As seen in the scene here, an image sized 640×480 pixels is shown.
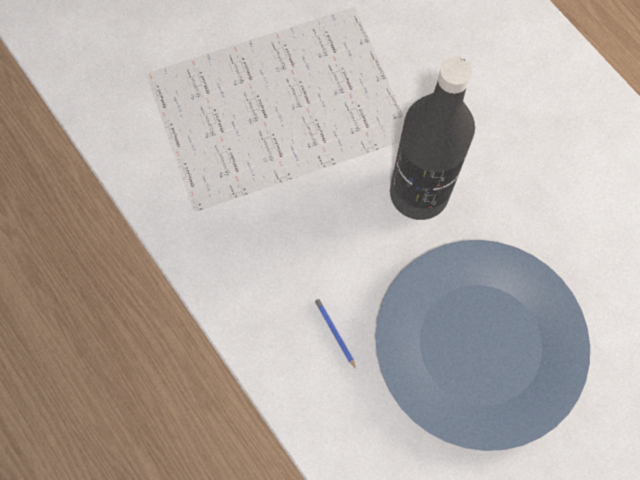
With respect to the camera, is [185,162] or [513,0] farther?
[513,0]

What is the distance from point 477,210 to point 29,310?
106.1 cm

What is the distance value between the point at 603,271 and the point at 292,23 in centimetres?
52.0

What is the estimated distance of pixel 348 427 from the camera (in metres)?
1.018

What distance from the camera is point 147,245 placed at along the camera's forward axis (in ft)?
3.573

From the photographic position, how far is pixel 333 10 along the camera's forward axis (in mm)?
1202

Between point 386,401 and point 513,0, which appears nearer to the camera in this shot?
point 386,401

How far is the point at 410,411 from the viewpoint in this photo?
100.8 centimetres

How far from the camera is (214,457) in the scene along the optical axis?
1702 millimetres

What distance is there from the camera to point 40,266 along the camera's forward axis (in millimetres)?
1826

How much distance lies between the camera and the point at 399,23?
119.6 centimetres

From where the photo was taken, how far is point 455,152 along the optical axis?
0.925m

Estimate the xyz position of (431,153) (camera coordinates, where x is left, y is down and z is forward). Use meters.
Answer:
(-0.117, -0.091, 0.924)

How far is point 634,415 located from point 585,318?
124mm

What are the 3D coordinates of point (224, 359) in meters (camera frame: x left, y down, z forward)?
(0.113, 0.141, 1.043)

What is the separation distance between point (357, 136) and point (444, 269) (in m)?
0.210

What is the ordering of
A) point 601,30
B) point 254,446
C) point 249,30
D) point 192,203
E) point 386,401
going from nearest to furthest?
point 386,401 → point 192,203 → point 249,30 → point 254,446 → point 601,30
